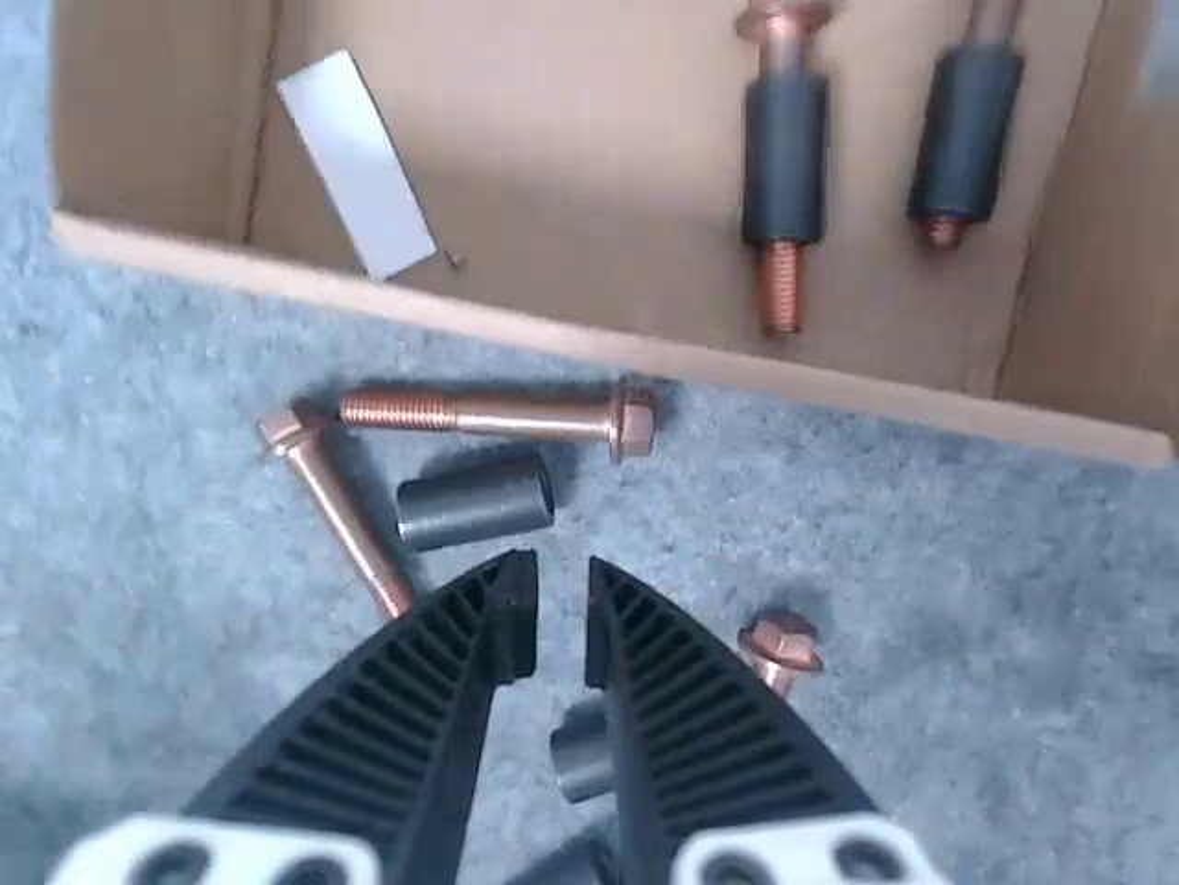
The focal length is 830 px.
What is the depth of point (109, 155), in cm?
14.8
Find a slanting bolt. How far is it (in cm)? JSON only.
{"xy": [341, 519], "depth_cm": 19.6}
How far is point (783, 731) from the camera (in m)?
0.093
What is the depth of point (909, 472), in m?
0.200
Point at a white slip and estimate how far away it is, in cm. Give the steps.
Position in the image: (360, 165)
Endpoints: (311, 65), (406, 269)
Apparent size = √((406 − 311)² + (269 − 65)²) = 225 px
Physical size ≈ 5.1 cm
Depth = focal length × physical size ÷ apparent size = 830 × 5.1 ÷ 225 = 18.8 cm
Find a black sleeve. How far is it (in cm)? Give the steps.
Position in the image: (476, 504)
Endpoints: (396, 515), (550, 486)
Apparent size = √((550 − 396)² + (515 − 486)²) = 157 px
Physical size ≈ 3.6 cm
Depth = focal length × physical size ÷ apparent size = 830 × 3.6 ÷ 157 = 19.0 cm
